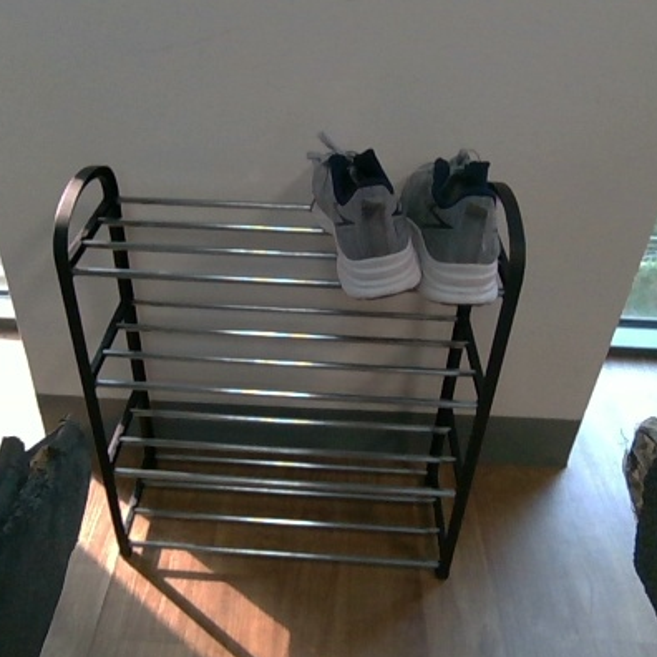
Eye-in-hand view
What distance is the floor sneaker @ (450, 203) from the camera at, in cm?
Depth: 63.3 cm.
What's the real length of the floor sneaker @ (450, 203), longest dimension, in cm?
Looks like 14.6 cm.
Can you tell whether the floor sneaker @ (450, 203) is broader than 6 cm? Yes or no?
Yes
